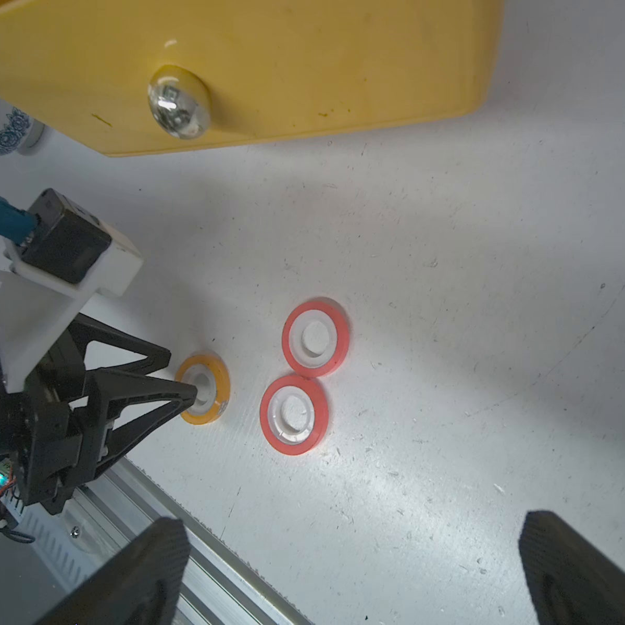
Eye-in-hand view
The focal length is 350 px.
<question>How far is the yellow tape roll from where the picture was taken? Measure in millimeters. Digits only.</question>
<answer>287</answer>
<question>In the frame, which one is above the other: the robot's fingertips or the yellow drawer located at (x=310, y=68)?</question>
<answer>the yellow drawer located at (x=310, y=68)</answer>
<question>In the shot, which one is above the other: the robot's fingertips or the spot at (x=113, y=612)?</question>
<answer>the robot's fingertips</answer>
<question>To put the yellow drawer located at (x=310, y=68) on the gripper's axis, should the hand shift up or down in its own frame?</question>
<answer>up</answer>
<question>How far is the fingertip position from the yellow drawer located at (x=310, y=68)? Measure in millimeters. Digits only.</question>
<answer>135</answer>
